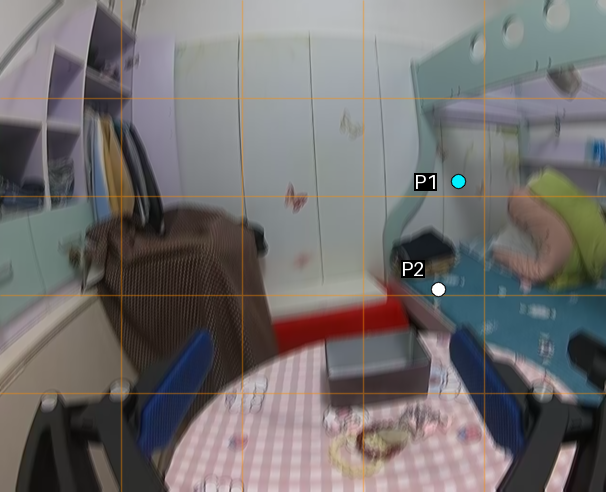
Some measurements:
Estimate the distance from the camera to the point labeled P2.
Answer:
Maybe 4.3 feet.
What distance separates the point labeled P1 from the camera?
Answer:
Approximately 5.6 feet.
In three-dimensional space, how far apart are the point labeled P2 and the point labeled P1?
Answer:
Approximately 2.7 feet.
